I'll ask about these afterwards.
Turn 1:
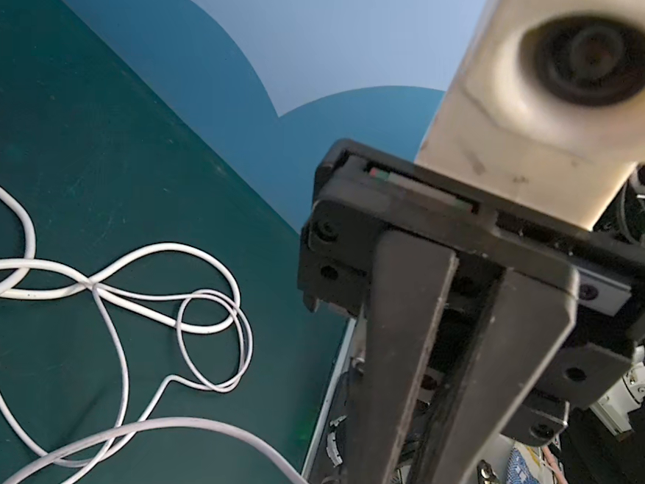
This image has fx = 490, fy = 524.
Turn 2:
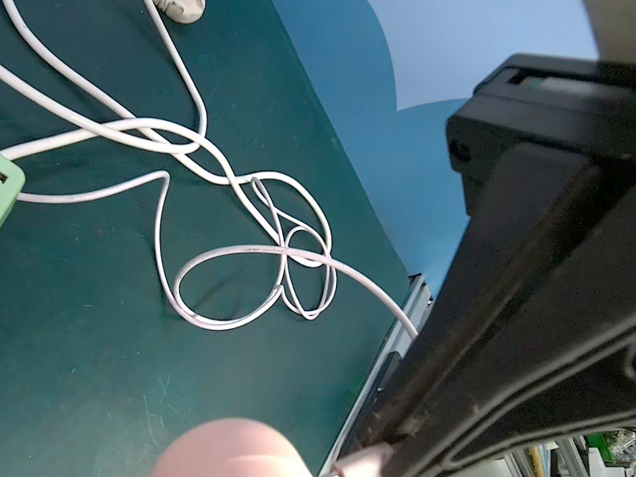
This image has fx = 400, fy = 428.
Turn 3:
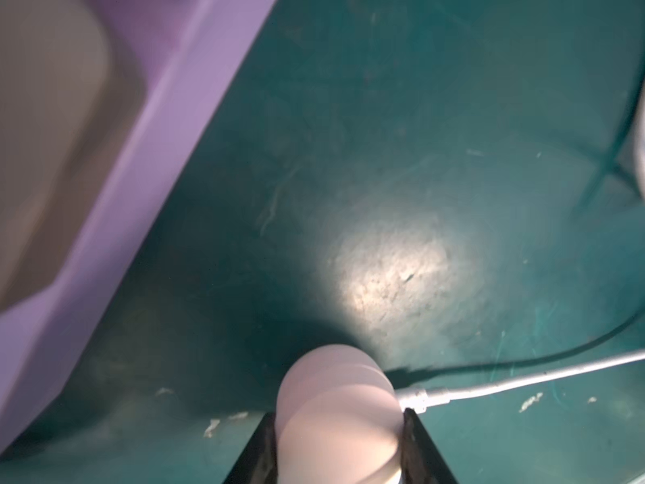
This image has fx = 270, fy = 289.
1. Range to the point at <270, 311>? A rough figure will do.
It's about 91 mm away.
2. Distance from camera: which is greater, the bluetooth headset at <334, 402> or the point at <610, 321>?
The point at <610, 321>, by depth.
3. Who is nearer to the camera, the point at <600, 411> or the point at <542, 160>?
The point at <542, 160> sits closer.
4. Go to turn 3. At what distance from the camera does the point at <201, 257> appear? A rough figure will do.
83 mm, roughly.
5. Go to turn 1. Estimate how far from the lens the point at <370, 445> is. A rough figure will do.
About 110 mm from the camera.
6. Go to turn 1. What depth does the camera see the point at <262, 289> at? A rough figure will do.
It's about 608 mm away.
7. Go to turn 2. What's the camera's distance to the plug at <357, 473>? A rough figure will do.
Roughly 97 mm.
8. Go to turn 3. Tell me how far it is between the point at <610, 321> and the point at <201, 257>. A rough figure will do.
I get 179 mm.
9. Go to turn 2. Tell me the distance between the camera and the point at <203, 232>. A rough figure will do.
Looks like 355 mm.
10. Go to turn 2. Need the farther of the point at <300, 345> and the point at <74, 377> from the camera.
The more distant is the point at <300, 345>.
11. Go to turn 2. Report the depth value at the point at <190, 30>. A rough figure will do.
About 436 mm.
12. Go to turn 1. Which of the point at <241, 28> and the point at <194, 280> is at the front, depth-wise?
The point at <194, 280> is nearer the lens.
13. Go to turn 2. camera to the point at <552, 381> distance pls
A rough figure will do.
It's roughly 94 mm from the lens.
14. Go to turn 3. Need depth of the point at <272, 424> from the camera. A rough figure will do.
83 mm or so.
